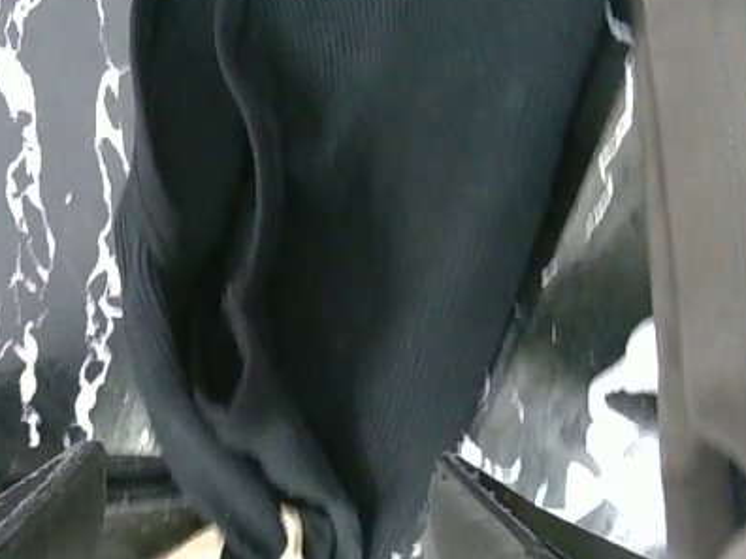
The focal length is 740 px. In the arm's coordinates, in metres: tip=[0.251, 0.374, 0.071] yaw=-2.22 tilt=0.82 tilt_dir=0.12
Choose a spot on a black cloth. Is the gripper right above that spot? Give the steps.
Black cloth: at (360, 79)
Spot straight below the gripper: (366, 406)
Error right in the image ≈ -0.006 m
Error up in the image ≈ 0.076 m
Image right, in the arm's axes = (cos(yaw), sin(yaw)) = (cos(-2.22), sin(-2.22)) = (-0.605, -0.797)
Image up, in the arm's axes = (-sin(yaw), cos(yaw)) = (0.797, -0.605)
Move = error right × image right + error up × image up = -0.006 × (-0.605, -0.797) + 0.076 × (0.797, -0.605) = (0.064, -0.041) m
Goal = tip + move = (0.251, 0.374) + (0.064, -0.041) = (0.315, 0.333) m
Length of the move = √(0.064² + (-0.041)²) = 0.076 m
Lined up (within 0.02 m)? 0.076 ≥ 0.02, so no
